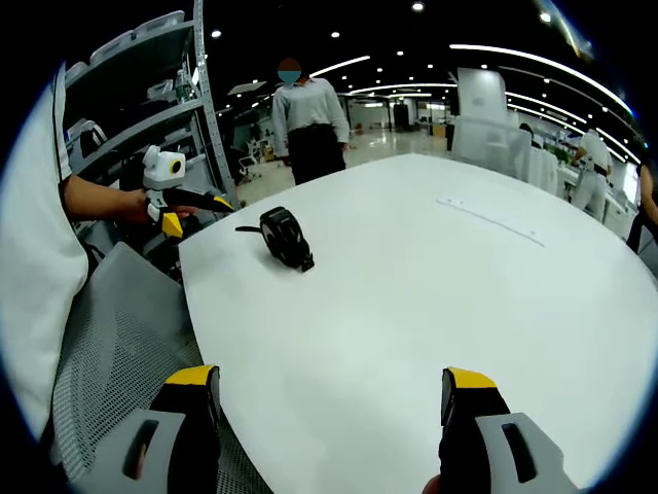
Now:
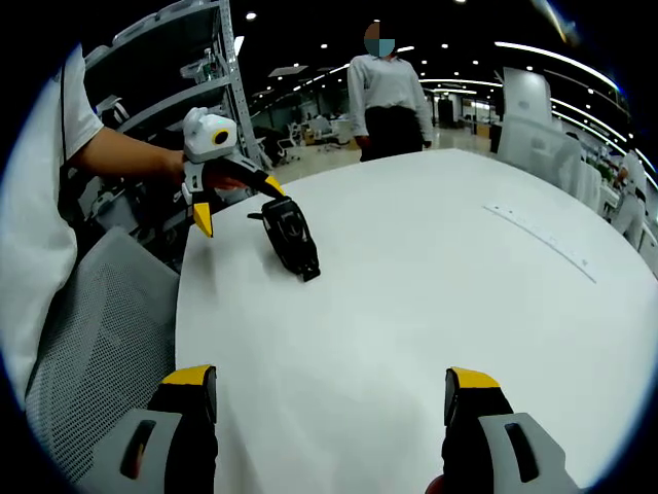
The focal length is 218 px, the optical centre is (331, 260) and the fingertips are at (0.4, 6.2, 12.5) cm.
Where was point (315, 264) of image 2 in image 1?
[310, 258]
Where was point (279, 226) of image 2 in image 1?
[279, 230]
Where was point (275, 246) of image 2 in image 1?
[271, 248]
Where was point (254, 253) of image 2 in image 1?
[252, 257]
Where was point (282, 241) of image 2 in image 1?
[281, 242]
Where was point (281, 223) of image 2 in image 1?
[281, 227]
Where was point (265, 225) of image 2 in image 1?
[263, 232]
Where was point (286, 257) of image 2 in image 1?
[285, 254]
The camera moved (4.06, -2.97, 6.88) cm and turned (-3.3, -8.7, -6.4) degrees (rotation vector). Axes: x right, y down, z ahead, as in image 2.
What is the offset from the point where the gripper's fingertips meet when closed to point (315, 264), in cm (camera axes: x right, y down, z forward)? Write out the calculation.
Match in image 1: (310, 258)
Lens distortion: small
With the camera's turn undone = (310, 258) rotated by (3.3, 8.7, 6.4) degrees = (344, 245)
Parallax in x = 344 − 315 = 29 px
Pixels from centre = 344 − 331 = 13 px
Depth = (focal length × move right − pixels from centre × move ahead) / parallax = (218 × 4.06 − 13 × 6.88) / 29 = (885.08 − 89.44) / 29 = 795.64 / 29 = 27.4 cm
Right of the camera = (x − centre x) × depth / focal length = (315 − 331) × 27.4 / 218 = -2.0 cm
Down from the camera = (y − centre y) × depth / focal length = (264 − 260) × 27.4 / 218 = 0.5 cm
Offset = (right, down, depth) − fingertips = (-2.0, 0.5, 27.4) − (0.4, 6.2, 12.5) = (-2.4, -5.7, 14.9) cm
Between the fingers? no
